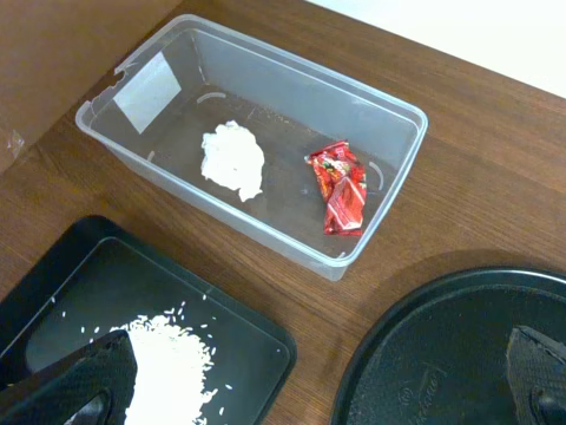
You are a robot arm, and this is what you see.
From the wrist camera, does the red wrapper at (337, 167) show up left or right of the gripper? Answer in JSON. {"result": "right"}
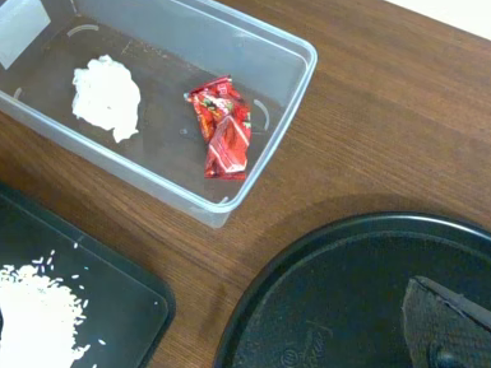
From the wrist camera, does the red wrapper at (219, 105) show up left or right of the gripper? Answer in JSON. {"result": "right"}
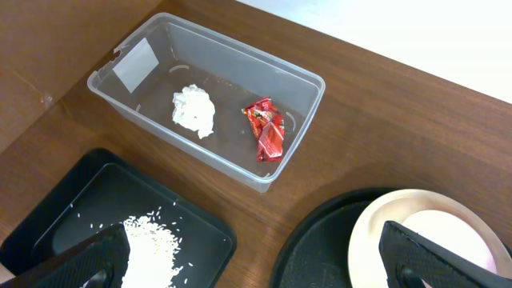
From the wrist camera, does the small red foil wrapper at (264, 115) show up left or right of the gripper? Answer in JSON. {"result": "right"}
